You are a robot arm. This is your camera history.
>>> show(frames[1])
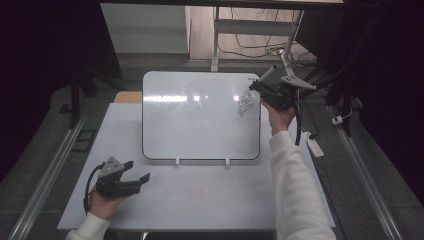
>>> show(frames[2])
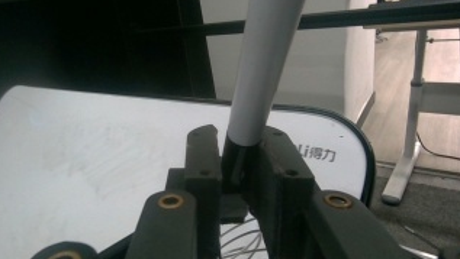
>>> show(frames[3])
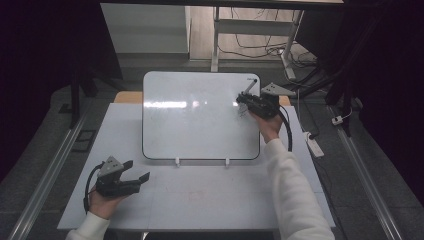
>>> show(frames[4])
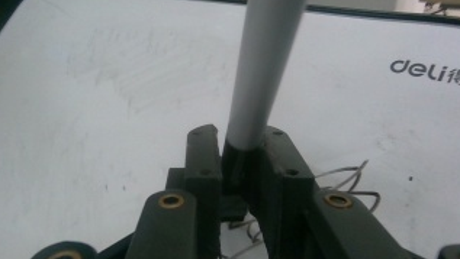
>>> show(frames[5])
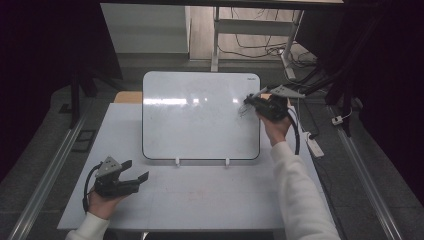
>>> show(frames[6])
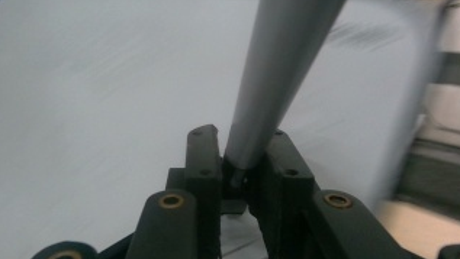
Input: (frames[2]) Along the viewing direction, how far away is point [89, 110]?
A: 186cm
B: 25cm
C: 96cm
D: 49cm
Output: B
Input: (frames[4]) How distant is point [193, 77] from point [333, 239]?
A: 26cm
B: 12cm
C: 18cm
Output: B
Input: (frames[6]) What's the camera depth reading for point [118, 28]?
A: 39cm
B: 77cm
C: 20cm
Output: C
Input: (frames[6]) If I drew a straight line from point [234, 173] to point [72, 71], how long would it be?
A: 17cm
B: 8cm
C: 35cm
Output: A
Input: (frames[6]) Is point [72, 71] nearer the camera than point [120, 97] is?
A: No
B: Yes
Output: A
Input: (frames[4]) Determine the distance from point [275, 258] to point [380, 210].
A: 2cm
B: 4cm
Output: B
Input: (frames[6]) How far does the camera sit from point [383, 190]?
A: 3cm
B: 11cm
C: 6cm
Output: B
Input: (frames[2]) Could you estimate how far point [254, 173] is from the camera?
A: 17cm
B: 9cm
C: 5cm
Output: B
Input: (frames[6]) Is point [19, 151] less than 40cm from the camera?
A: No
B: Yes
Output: B
